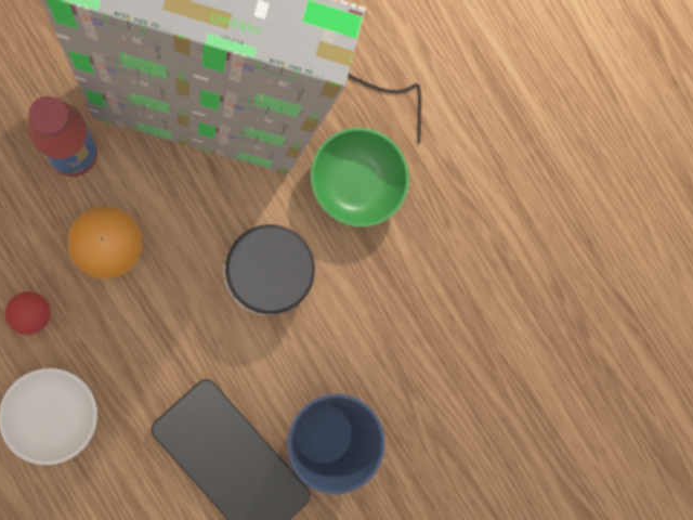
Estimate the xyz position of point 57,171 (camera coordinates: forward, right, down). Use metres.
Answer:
(0.781, -0.271, -0.083)

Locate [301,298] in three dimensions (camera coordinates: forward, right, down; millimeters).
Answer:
(788, -42, 36)

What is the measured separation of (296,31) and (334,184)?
1.020 feet

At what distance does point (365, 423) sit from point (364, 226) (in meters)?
0.193

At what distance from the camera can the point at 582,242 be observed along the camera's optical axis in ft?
2.890

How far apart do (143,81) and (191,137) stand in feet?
0.467

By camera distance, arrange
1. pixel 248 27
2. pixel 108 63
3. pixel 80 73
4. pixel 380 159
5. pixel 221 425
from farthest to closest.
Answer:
1. pixel 380 159
2. pixel 221 425
3. pixel 80 73
4. pixel 108 63
5. pixel 248 27

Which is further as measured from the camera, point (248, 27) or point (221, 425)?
point (221, 425)

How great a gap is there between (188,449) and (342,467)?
14.4 cm

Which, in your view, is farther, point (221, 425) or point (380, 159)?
point (380, 159)

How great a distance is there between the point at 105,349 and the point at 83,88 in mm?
244

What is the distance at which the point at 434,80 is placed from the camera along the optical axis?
0.866m

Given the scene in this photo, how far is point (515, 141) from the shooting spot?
34.52 inches

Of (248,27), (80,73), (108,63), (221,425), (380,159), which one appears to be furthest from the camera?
(380,159)

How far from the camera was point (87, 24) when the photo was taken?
53.6 centimetres

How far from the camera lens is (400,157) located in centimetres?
82.6

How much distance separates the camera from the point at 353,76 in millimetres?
847

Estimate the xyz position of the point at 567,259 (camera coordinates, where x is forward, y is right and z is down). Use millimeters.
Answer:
(877, 227, -1)

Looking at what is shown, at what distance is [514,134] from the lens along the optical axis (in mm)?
877

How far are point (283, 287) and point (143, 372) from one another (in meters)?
0.155

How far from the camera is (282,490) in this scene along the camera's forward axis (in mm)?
795

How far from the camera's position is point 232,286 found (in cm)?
77.6
